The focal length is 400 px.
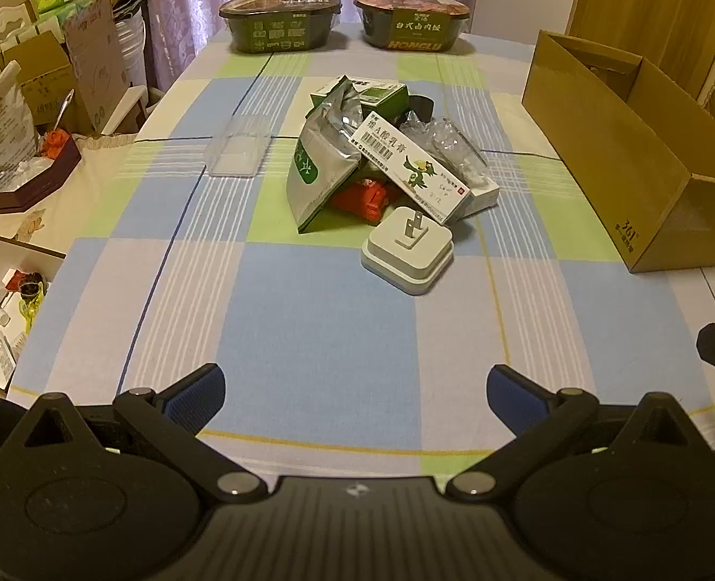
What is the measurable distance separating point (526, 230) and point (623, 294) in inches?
4.73

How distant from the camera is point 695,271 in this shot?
0.35 meters

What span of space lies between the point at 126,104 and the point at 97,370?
124.8 cm

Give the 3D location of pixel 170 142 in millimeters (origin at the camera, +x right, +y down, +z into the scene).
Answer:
(-235, -184, 442)

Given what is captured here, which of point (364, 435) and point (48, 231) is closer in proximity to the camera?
point (364, 435)

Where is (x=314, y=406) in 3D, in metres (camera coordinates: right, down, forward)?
(-0.029, 0.079, 0.267)

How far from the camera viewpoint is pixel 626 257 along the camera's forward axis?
0.35m

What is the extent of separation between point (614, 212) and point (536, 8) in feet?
2.67

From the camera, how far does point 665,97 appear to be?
42.4 cm

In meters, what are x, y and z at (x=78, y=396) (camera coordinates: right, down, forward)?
(-0.219, 0.087, 0.254)

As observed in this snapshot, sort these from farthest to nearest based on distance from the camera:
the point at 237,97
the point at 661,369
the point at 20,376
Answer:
the point at 237,97 → the point at 661,369 → the point at 20,376

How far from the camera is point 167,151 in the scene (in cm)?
42.9

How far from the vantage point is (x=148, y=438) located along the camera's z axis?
0.07 m

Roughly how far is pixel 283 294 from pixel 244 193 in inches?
5.29

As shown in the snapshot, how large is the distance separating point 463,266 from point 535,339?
0.09 meters

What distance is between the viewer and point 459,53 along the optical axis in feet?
2.09

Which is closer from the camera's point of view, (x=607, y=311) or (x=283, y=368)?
(x=283, y=368)

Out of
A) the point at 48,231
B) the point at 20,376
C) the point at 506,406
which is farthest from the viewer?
the point at 48,231

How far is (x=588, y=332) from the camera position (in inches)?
12.05

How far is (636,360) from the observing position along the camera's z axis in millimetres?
290

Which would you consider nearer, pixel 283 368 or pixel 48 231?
pixel 283 368

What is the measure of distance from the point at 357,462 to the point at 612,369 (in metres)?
0.22

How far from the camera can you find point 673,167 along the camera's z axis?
0.26 m
